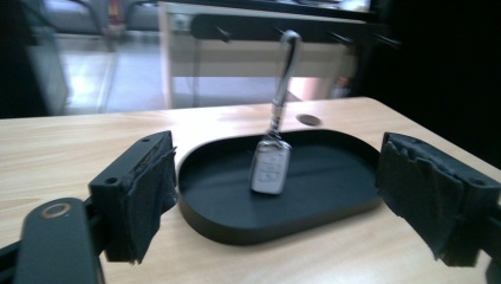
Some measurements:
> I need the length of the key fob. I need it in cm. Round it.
My estimate is 6 cm.
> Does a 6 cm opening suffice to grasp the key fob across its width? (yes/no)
Yes.
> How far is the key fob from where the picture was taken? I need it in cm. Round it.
It's roughly 30 cm from the lens.
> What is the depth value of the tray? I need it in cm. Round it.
It's about 28 cm away.
